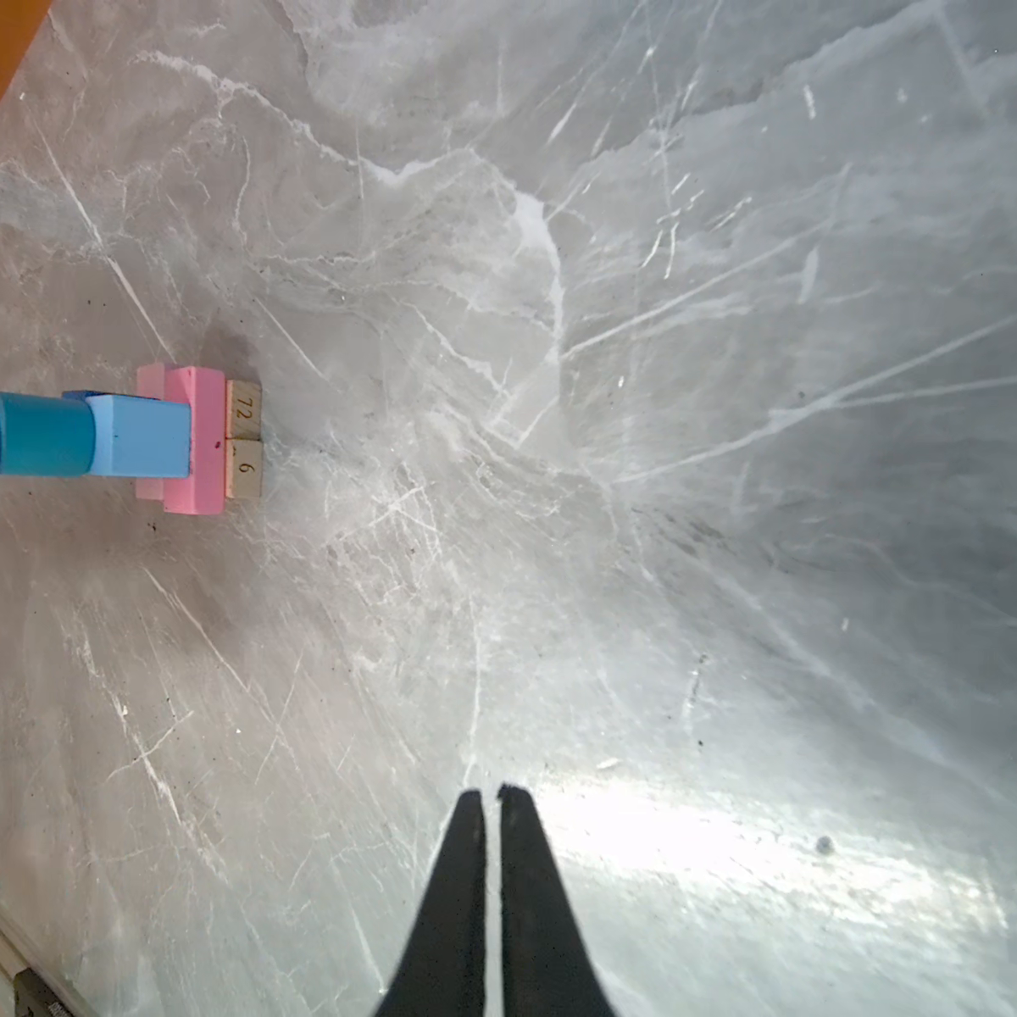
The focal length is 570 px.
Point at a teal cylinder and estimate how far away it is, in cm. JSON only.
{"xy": [49, 439], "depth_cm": 21.9}
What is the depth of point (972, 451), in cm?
11.3
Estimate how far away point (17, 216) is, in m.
0.50
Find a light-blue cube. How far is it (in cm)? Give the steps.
Pixel: (140, 429)
Opposite edges: (138, 397), (138, 477)
Span in the image = 477 − 397 = 80 px
Actual span ≈ 3.0 cm
Depth = focal length × actual span / span in the image = 570 × 3.0 / 80 = 21.4 cm
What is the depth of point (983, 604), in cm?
11.2
